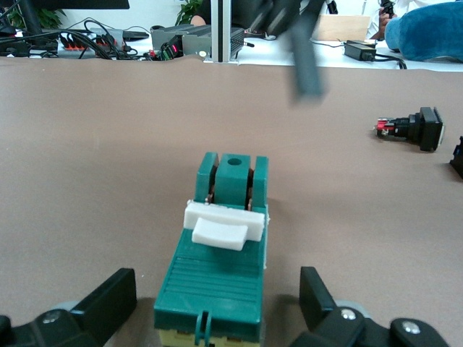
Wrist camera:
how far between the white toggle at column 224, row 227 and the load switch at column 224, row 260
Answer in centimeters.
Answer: 1.6 centimeters
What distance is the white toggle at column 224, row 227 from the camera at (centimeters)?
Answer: 12.5 centimeters
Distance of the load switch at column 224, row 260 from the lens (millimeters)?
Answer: 127 millimeters
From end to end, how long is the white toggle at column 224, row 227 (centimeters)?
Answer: 3.7 centimeters
